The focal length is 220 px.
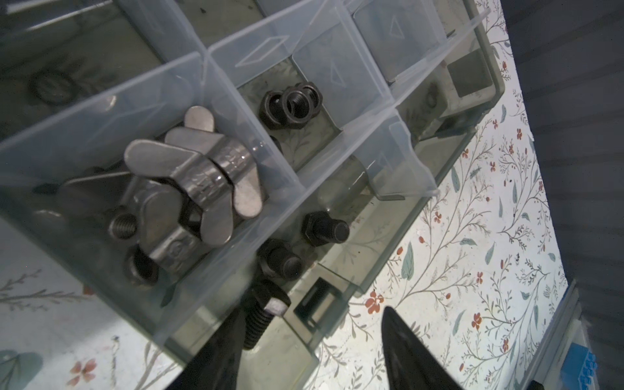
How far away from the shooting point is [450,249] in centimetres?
23.8

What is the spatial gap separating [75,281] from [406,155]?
0.611ft

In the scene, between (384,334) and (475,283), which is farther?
(475,283)

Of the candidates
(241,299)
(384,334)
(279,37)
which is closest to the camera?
(384,334)

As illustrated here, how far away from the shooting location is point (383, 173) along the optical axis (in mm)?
165

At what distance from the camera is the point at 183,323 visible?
75mm

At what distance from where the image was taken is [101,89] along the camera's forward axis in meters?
0.110

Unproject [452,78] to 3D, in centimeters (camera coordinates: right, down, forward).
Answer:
(14.4, -11.2, 22.5)

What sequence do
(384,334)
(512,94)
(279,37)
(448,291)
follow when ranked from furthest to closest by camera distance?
(512,94)
(448,291)
(279,37)
(384,334)

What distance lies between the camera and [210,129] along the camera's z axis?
0.114 m

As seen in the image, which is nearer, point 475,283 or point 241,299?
point 241,299

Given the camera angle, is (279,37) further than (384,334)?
Yes

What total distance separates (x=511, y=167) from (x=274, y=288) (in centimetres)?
36.0

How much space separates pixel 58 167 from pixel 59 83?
2.29 inches

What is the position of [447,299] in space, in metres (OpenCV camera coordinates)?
(0.144, 0.104, 0.233)

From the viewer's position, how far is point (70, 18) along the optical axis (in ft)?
0.347

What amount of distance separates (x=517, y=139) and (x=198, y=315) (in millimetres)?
436

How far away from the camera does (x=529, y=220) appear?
1.073ft

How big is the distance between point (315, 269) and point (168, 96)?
0.409 feet

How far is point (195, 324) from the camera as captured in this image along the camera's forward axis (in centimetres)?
12.6

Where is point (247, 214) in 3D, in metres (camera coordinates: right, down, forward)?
(-0.033, 0.009, 0.112)

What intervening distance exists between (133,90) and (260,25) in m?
0.053

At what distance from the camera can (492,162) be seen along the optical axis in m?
0.286
